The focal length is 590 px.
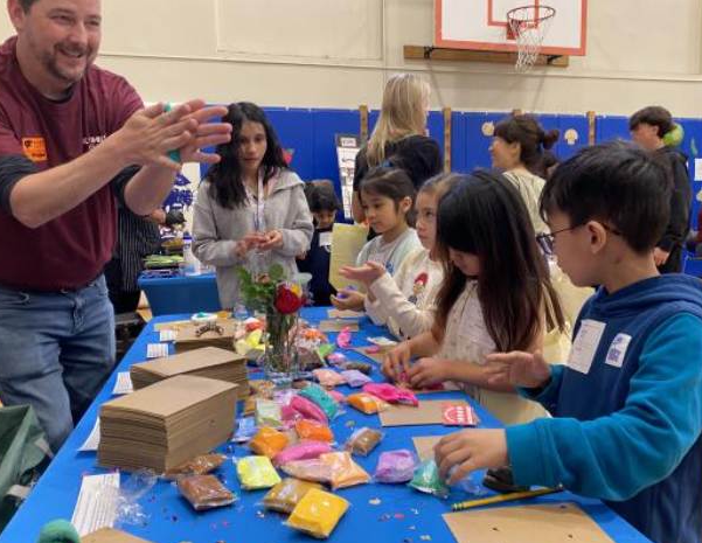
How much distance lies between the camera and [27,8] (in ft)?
5.12

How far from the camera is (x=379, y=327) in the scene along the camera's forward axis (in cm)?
230

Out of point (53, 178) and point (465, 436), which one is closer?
point (465, 436)

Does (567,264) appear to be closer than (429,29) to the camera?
Yes

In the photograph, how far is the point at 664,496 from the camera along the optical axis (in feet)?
3.59

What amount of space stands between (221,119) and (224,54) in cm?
387

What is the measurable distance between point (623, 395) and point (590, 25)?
8057 millimetres

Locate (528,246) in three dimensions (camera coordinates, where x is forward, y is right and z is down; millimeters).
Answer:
(1688, 507, -70)

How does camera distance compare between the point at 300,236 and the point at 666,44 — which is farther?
the point at 666,44

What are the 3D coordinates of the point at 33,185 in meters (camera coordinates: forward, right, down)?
(1.40, -0.75, -0.20)

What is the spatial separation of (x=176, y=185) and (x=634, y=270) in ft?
17.9

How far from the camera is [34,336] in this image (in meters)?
1.74

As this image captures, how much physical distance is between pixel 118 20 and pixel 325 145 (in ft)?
8.53

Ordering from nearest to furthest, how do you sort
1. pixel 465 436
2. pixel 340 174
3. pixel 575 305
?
pixel 465 436 < pixel 575 305 < pixel 340 174

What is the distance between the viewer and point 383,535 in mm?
923

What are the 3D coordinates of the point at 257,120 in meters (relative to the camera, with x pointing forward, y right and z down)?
(2.81, -0.44, -0.72)

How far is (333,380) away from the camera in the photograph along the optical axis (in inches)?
64.7

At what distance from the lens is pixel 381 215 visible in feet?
8.28

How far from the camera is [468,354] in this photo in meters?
1.72

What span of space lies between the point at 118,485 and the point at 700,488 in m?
1.10

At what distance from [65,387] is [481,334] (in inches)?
52.4

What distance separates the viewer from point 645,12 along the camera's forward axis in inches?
315

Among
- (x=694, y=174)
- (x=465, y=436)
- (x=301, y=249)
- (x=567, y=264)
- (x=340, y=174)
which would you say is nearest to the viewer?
(x=465, y=436)
